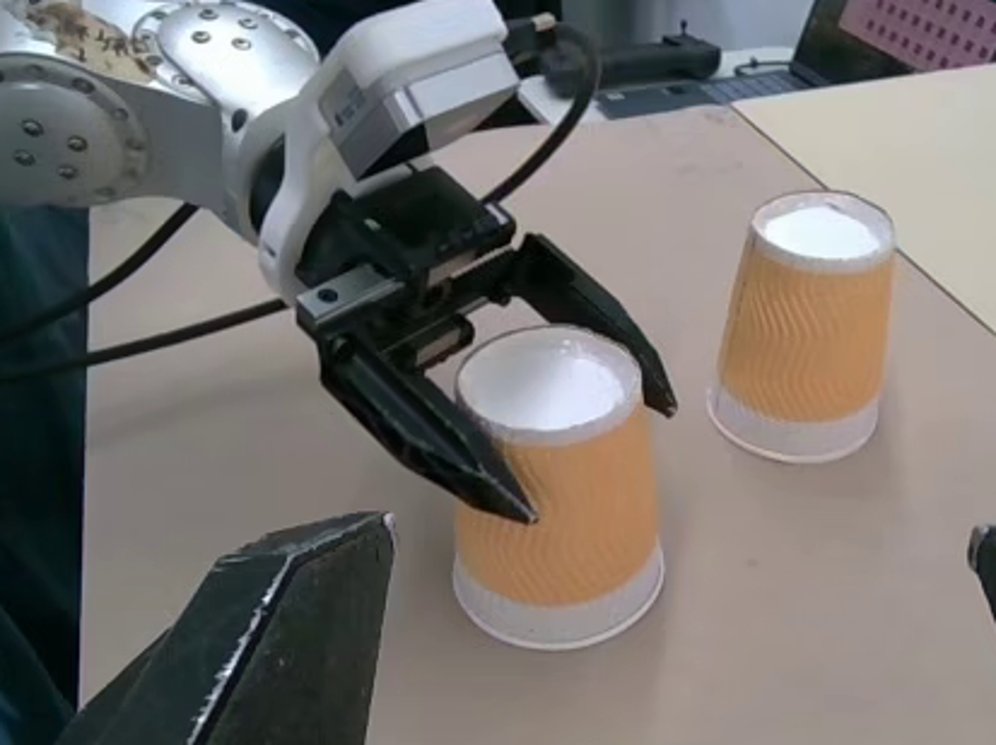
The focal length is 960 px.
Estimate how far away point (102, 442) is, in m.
0.370
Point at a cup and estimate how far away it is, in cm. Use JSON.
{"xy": [555, 391], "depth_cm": 28.0}
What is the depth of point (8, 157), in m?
0.294
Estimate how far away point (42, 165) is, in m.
0.297
